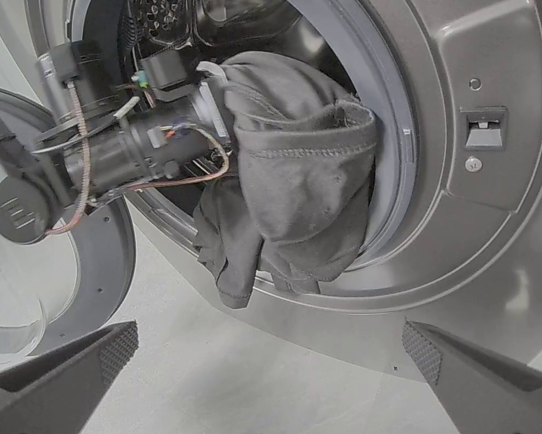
How far is the spot at pixel <415, 123> from me, looking through this camera? Answer in centimetres.
Around 12.3 centimeters

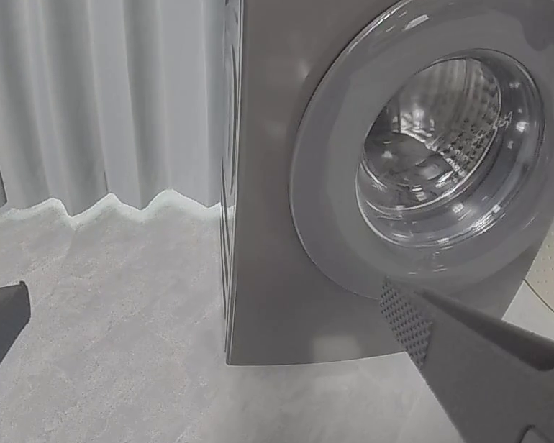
How far is the spot at pixel <474, 290> from me, looking through this camera? Answer in centimetres.
Around 71.8 centimeters

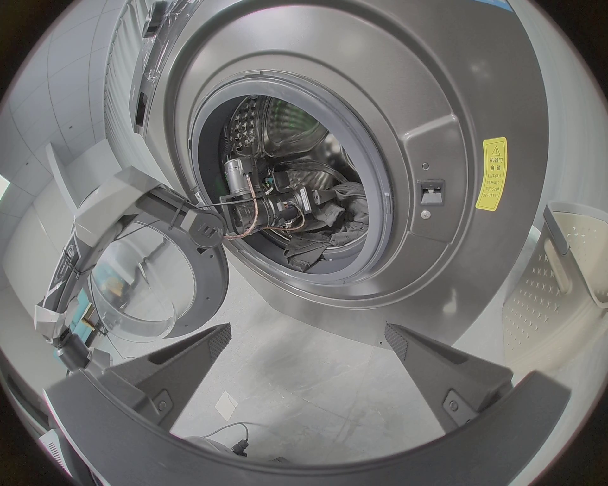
How far is the spot at pixel <410, 167> from me, looking through this camera? Answer in centimetres.
Around 10.5 centimeters

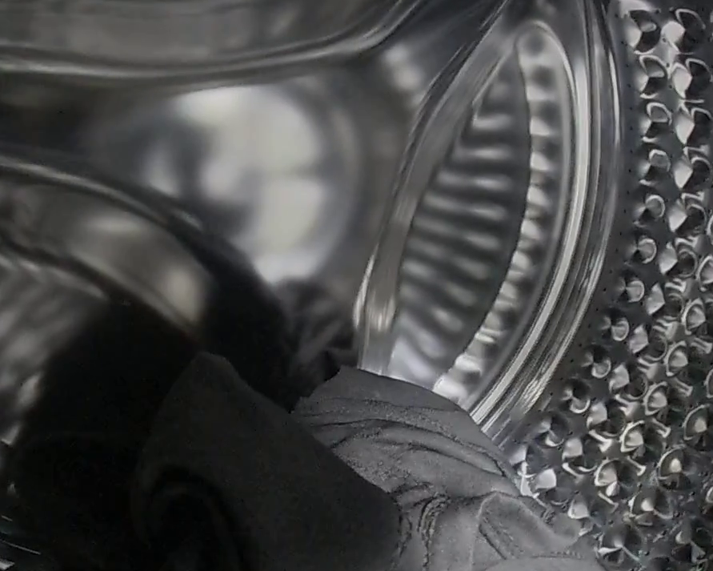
How far is the spot at pixel <493, 386> from me, looking through this camera? Answer in centimetres.
Around 30.6 centimeters

